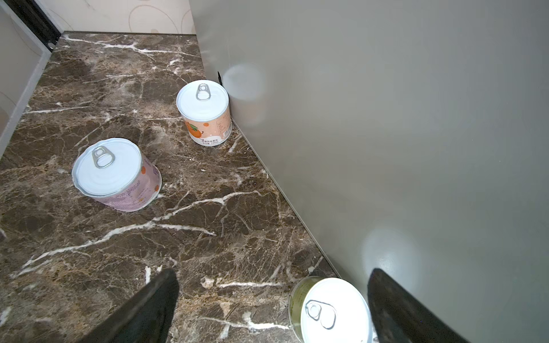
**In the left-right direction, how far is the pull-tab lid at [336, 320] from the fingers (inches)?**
Right 2.6 in.

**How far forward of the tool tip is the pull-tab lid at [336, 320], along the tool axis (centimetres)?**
About 4.8 cm.

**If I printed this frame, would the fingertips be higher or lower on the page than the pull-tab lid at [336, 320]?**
Higher.

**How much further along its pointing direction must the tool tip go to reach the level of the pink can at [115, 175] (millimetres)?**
About 145 mm.

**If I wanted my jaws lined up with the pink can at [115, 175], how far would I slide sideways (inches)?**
Left 7.3 in.

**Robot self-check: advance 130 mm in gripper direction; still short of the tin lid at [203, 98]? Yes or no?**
Yes.

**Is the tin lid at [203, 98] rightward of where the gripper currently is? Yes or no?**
No.

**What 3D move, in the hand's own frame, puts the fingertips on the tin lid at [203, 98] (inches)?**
Left 3.9 in, then up 2.0 in, then forward 9.6 in.

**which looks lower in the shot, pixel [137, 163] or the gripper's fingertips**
The gripper's fingertips.

